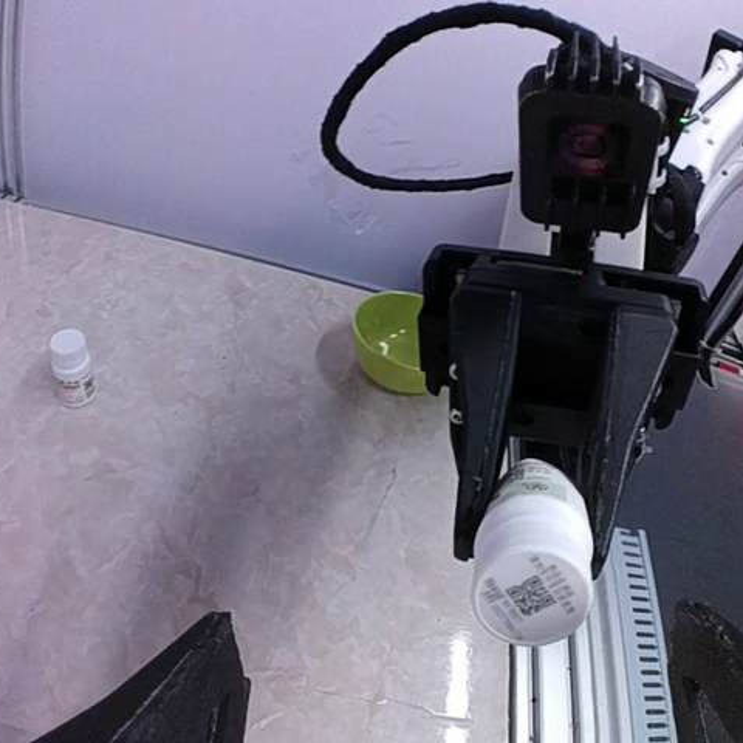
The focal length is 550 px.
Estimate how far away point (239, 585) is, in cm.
31.9
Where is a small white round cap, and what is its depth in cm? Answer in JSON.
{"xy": [67, 347], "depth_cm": 34.0}
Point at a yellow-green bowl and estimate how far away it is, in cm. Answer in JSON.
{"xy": [387, 333], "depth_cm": 53.2}
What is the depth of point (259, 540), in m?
0.349
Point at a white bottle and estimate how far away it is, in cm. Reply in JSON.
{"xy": [531, 587], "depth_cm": 10.4}
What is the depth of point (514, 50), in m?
0.508
